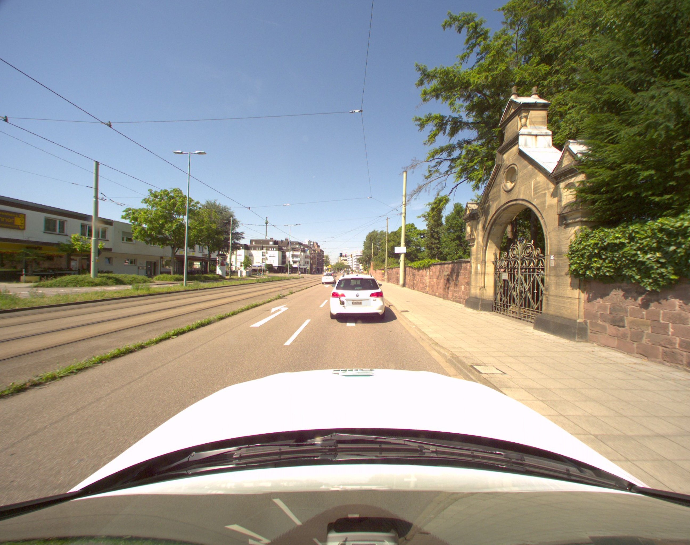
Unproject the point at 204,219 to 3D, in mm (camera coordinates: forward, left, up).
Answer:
(38637, 21835, 7556)

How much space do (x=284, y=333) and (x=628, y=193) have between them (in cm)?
765

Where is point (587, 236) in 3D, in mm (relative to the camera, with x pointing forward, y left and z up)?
(4973, -4572, 660)

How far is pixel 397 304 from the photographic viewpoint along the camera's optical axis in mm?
11160

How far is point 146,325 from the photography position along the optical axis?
23.3 feet

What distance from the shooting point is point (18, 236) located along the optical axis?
22144 millimetres

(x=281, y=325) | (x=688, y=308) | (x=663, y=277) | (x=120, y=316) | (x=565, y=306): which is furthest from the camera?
(x=120, y=316)

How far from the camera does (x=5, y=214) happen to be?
2113 cm

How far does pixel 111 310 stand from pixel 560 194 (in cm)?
1377

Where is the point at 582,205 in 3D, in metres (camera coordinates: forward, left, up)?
(5.06, -4.56, 1.27)

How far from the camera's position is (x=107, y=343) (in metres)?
5.35

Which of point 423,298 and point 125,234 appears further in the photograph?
point 125,234

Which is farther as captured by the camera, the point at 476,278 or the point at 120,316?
the point at 476,278

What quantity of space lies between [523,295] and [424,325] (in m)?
2.88

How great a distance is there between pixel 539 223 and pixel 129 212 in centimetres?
3801

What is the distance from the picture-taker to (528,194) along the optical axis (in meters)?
7.00

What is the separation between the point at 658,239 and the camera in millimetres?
3832

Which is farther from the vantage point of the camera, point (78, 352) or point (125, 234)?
point (125, 234)

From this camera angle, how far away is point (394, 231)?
213ft

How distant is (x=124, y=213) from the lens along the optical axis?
94.8ft

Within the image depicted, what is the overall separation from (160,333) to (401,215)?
21352 mm

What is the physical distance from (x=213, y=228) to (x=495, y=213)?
114 feet

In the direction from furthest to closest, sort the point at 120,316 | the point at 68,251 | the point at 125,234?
the point at 125,234 → the point at 68,251 → the point at 120,316
